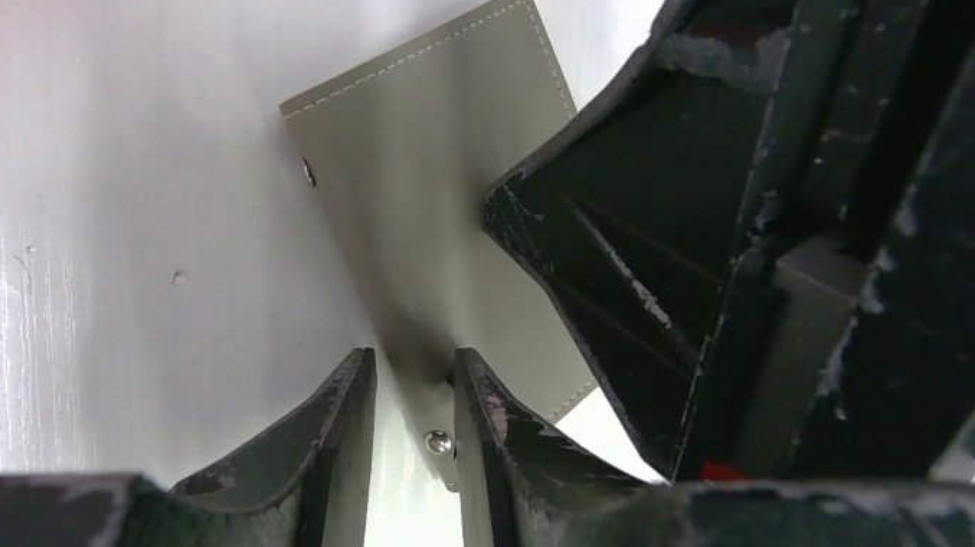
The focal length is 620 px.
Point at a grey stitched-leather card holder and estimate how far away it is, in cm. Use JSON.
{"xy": [429, 118], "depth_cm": 15.6}
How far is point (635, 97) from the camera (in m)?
0.087
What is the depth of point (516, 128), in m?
0.168
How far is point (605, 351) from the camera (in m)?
0.113
